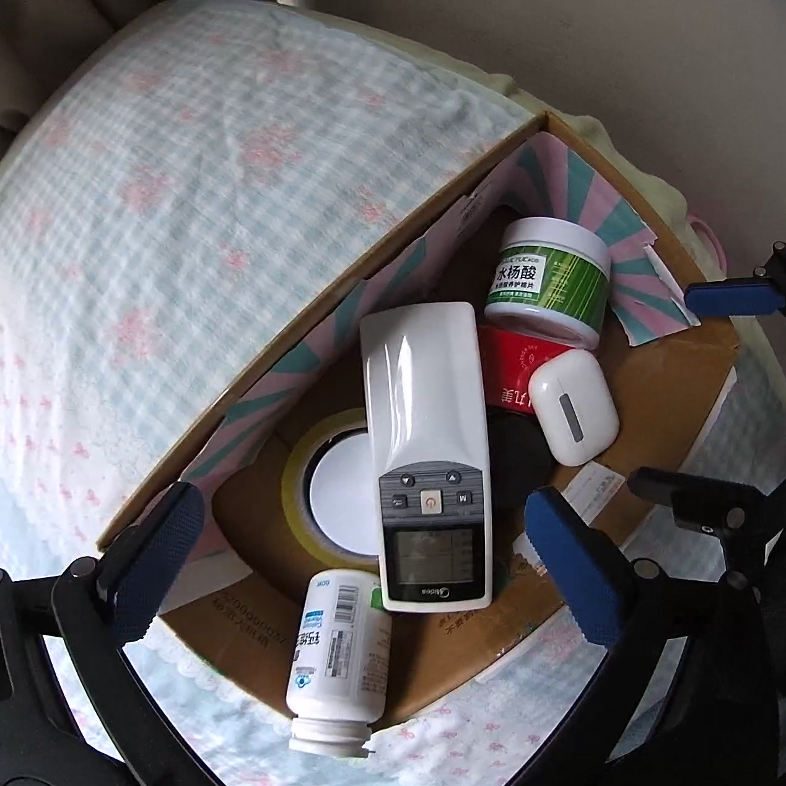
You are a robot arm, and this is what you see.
If we cropped this photo down to only its left half, would the part of the box at <240, 619> still be in it?
Answer:
Yes
Does a band rising from the image's bottom edge touch the white pill bottle at <336, 689> before it touches the long white remote control?
Answer:
Yes
Suppose the image were accidentally flipped left-to-right. On which side of centre would the box at <240, 619> then be, left or right?
Answer:
Right
